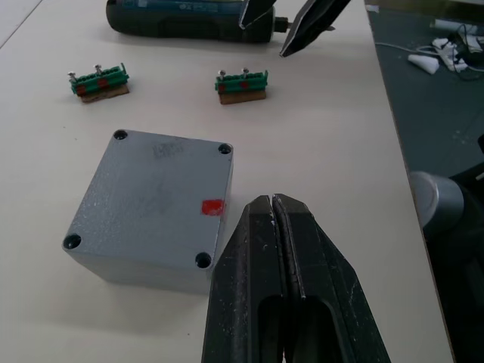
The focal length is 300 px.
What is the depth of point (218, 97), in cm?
27.6
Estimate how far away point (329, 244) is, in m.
0.071
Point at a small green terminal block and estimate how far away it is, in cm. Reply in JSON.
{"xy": [244, 87], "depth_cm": 26.6}
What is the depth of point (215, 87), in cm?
26.6
